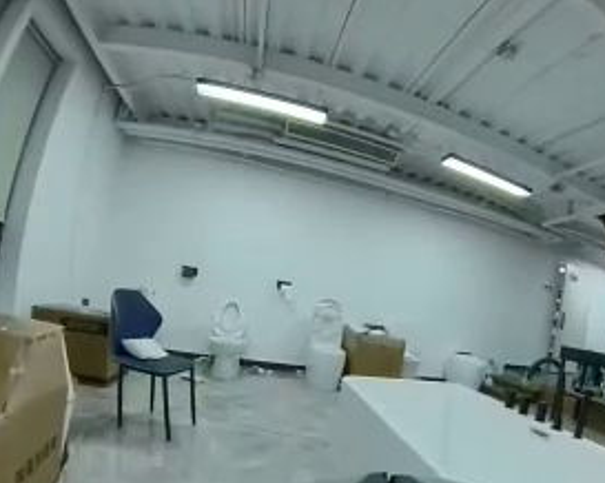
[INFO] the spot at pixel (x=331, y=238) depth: 14.7 ft
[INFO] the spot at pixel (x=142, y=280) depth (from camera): 13.5 ft
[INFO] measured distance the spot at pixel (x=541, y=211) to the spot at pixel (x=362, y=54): 12.2 ft
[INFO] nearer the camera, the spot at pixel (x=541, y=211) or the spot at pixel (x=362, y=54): the spot at pixel (x=362, y=54)
